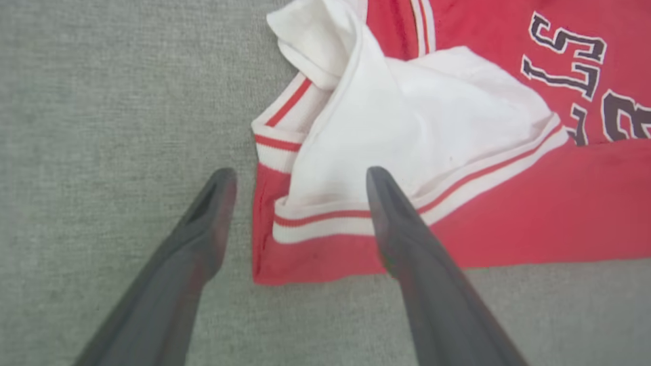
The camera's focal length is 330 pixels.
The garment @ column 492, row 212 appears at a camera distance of 18 cm.
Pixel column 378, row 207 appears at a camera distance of 9 cm.
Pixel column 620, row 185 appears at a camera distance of 22 cm.
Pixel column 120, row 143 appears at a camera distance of 13 cm.
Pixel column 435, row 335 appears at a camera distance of 6 cm.
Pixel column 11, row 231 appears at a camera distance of 12 cm.
